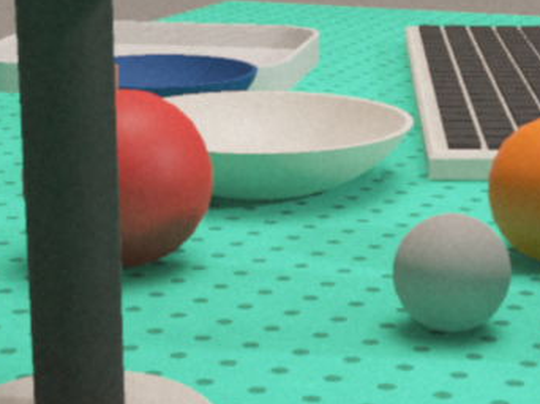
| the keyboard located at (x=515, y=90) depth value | 84 cm |
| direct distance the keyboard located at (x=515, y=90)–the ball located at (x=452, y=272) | 38 cm |
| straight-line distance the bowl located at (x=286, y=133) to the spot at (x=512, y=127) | 11 cm |
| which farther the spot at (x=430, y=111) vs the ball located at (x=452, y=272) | The spot at (x=430, y=111) |
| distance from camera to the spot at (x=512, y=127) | 74 cm |
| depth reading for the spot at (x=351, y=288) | 55 cm |
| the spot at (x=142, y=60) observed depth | 89 cm |
